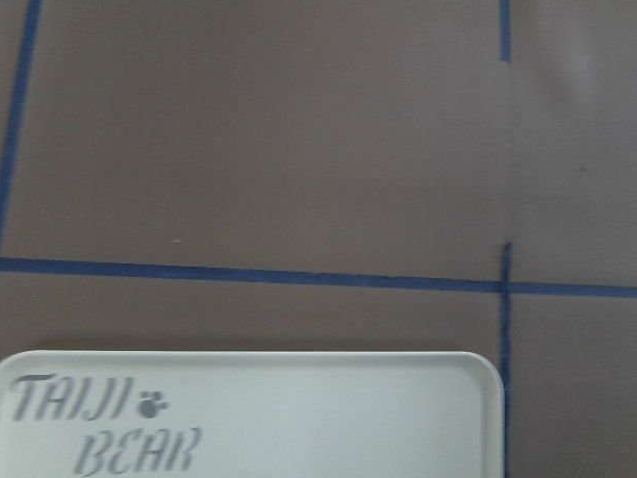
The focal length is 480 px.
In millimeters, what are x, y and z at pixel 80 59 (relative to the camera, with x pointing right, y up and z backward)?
(-186, 140, -375)

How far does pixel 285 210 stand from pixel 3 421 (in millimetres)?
247

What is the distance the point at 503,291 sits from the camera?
1.363 ft

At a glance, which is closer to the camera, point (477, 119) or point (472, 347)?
point (472, 347)

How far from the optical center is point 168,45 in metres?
0.390

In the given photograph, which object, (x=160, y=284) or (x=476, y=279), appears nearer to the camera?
(x=160, y=284)

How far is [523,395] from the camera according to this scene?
405 millimetres

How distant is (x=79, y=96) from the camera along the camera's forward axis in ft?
1.217

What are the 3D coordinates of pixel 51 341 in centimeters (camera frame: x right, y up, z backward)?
(-18.9, -7.2, -34.1)

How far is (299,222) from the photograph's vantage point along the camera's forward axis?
390mm

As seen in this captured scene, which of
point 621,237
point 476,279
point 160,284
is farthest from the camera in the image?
point 621,237

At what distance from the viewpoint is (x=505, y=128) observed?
0.439m

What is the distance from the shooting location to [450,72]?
0.437m

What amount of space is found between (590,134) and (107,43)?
0.433m

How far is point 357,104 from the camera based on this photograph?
415 millimetres

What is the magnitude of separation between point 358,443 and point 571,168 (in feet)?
1.014

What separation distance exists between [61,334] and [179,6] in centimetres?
27.4

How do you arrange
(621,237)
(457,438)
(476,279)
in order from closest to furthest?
(457,438) → (476,279) → (621,237)

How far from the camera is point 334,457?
1.202 ft

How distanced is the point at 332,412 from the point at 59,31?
1.195 ft

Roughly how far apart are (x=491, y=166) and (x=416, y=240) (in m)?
0.100

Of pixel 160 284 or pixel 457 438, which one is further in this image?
pixel 457 438

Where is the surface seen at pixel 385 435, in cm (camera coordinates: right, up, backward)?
(5.2, -15.3, -37.6)
